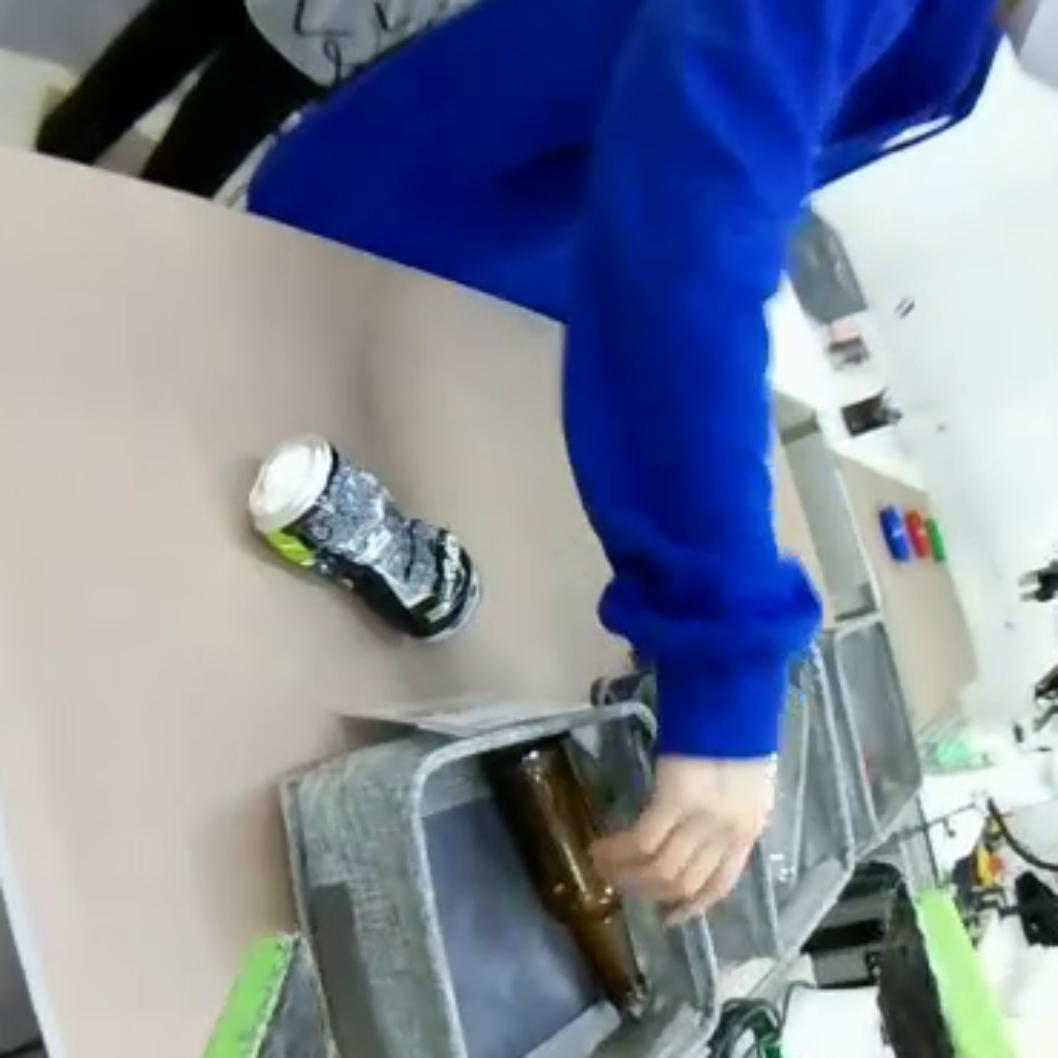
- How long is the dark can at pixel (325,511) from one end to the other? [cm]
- 13.7 cm
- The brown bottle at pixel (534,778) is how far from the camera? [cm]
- 58.1 cm
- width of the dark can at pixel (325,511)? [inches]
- 2.0 in
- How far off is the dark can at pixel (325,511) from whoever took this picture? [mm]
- 498 mm
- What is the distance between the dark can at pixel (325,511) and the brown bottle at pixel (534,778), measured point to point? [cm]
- 19.6 cm
